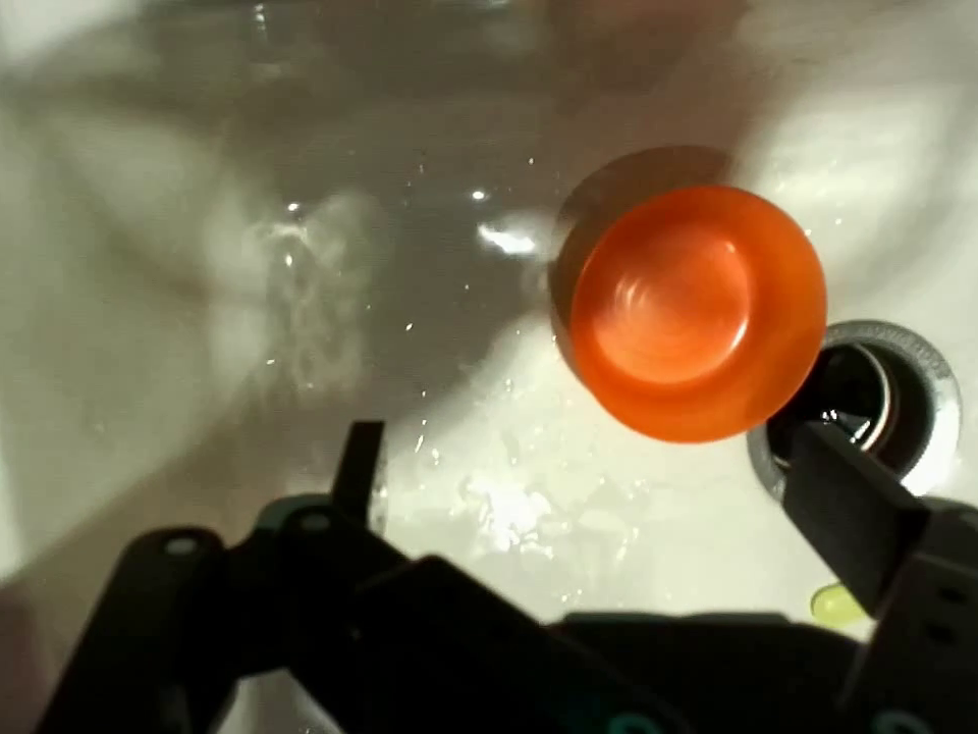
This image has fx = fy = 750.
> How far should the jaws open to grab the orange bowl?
roughly 119 mm
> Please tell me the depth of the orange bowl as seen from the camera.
roughly 381 mm
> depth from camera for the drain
roughly 385 mm
